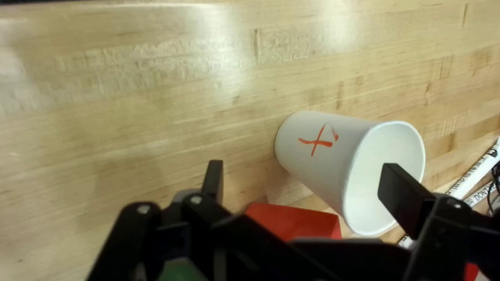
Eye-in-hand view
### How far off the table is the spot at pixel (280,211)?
3.0 cm

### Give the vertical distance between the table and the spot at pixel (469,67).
0.0 cm

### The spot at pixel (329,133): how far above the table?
5.8 cm

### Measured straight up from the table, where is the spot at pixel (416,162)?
8.7 cm

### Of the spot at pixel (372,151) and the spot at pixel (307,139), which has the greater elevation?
the spot at pixel (372,151)

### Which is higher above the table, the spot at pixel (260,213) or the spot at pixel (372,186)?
the spot at pixel (372,186)

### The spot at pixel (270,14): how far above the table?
0.0 cm

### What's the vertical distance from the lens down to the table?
19.4 cm

